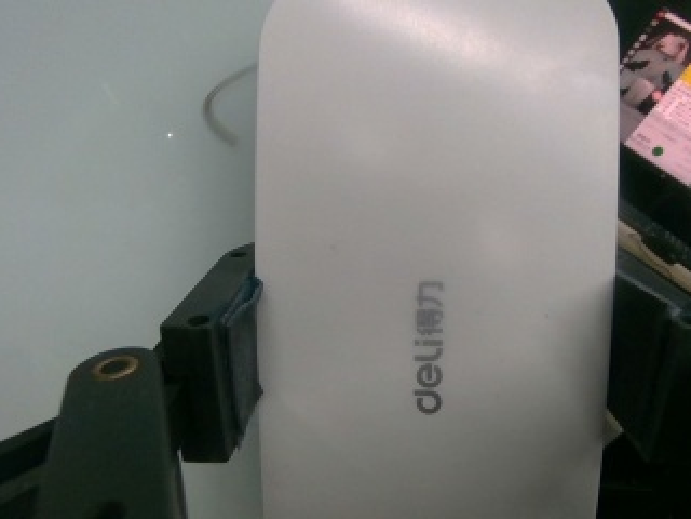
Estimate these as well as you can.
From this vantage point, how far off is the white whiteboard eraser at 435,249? 8.3 centimeters from the camera.
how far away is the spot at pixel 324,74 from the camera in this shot That's 8.3 centimeters.
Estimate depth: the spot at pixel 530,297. I'd say 8.2 centimeters.
